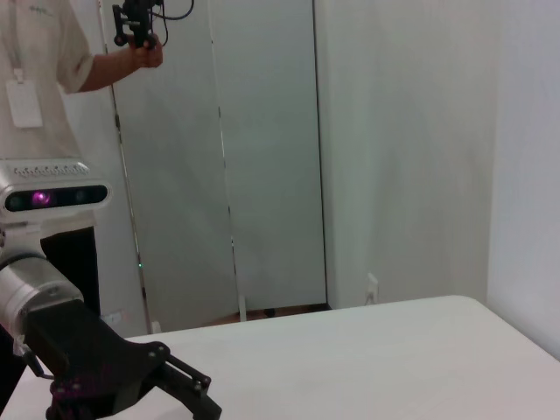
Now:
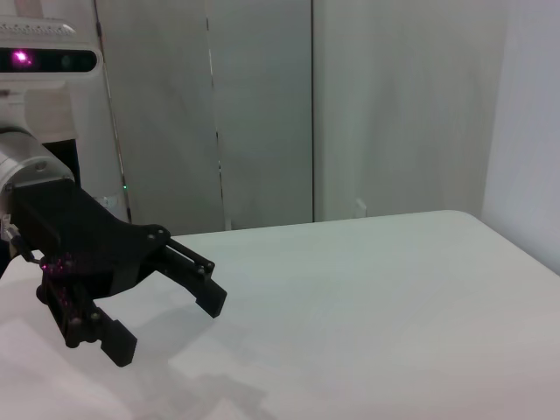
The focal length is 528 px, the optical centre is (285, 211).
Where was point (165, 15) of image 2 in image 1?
[180, 103]
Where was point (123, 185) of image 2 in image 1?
[139, 263]
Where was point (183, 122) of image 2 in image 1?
[196, 201]
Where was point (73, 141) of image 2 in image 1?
[91, 228]
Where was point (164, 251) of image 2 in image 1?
[164, 367]
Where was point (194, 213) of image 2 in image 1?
[208, 290]
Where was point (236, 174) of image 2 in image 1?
[249, 249]
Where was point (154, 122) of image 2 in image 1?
[169, 203]
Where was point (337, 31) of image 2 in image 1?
[341, 114]
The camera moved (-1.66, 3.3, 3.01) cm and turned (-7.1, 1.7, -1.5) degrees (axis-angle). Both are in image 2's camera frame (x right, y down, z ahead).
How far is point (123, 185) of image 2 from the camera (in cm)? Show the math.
In image 1: (139, 263)
Lens distortion: small
Corrected for the turn = (139, 263) rotated by (7.1, -1.7, 1.5) degrees = (122, 194)
Disparity in y = 194 - 185 = 9 px, too small to triangulate
Depth by eye ≈ 201.7 cm
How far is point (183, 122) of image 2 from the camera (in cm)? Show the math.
In image 1: (196, 201)
Lens distortion: small
Corrected for the turn = (196, 201) rotated by (7.1, -1.7, 1.5) degrees = (180, 132)
Disparity in y = 132 - 122 = 10 px
Pixels from centre = 132 - 211 = -79 px
Depth = (focal length * move down - pixels from centre * move ahead) / disparity = (528 * 3.3 - (-79) * 3.01) / 10 = (1742.4 - (-237.79)) / 10 = 1980.19 / 10 = 198.0 cm
